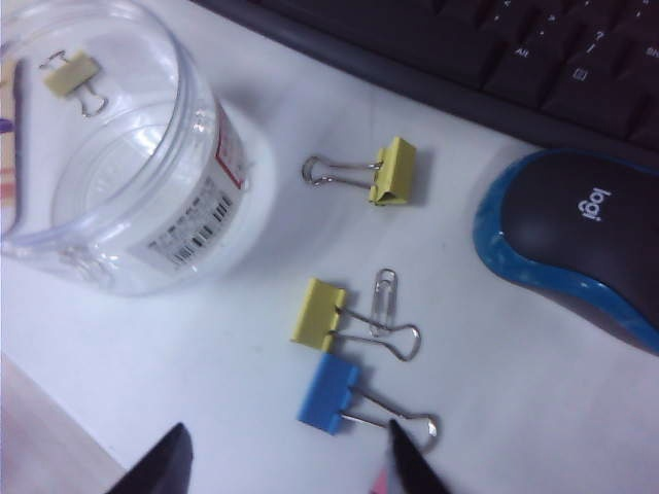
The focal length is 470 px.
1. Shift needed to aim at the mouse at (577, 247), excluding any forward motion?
83 millimetres to the right / 4 millimetres up
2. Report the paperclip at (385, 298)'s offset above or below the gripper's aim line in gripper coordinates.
33 millimetres down
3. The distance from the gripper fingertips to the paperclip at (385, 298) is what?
approx. 96 millimetres
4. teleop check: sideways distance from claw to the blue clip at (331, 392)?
6 millimetres to the right
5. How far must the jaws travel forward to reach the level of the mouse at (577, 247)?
approx. 65 millimetres
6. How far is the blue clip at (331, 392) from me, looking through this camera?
approx. 171 millimetres
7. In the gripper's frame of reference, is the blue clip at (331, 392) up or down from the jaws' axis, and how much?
54 millimetres down
